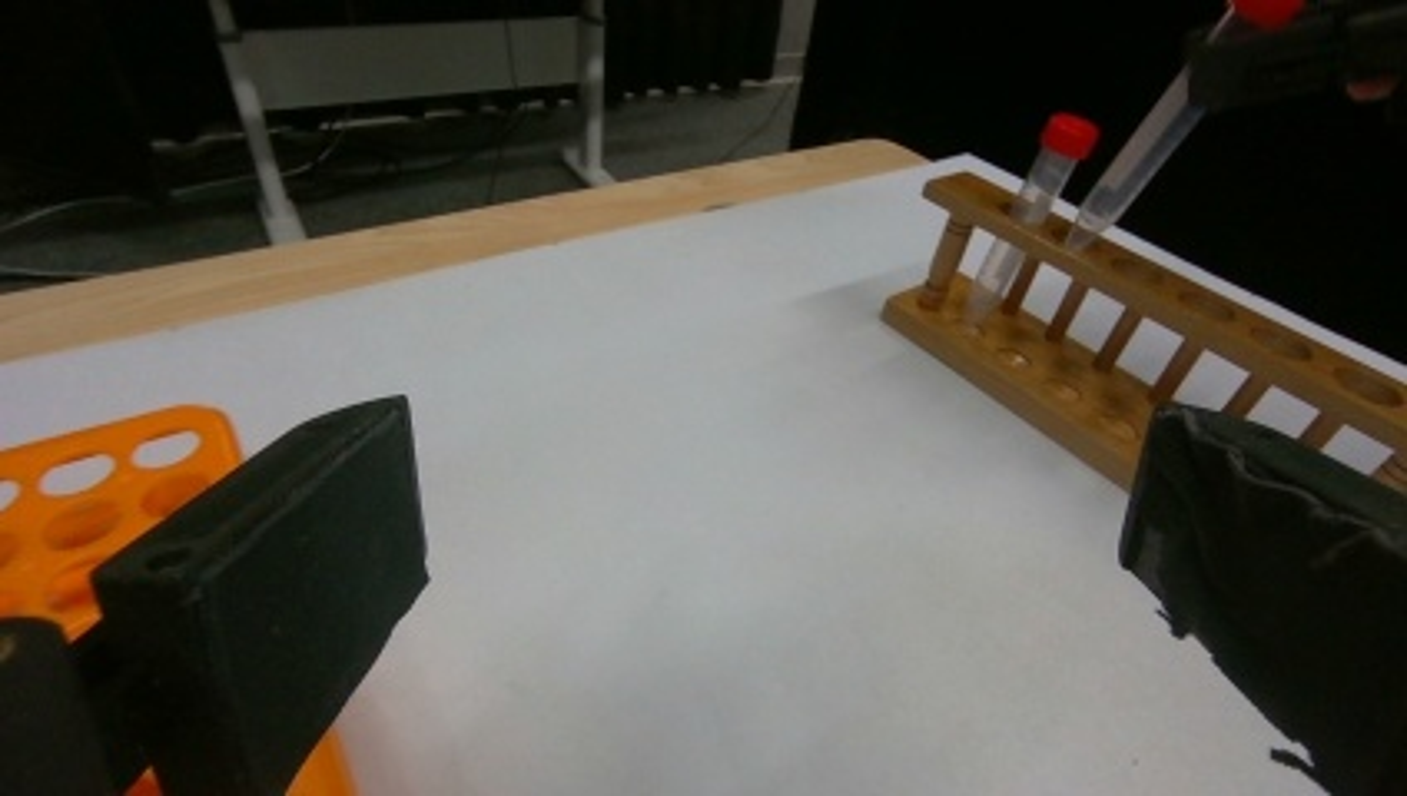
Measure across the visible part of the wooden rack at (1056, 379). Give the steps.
Actual span ≈ 8.9 cm
Edges: (1102, 468), (1192, 283)
Span in the image = √((1192 − 1102)² + (468 − 283)²) = 206 px
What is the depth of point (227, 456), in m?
0.225
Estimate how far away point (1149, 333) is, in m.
0.432
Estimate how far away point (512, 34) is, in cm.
163.0
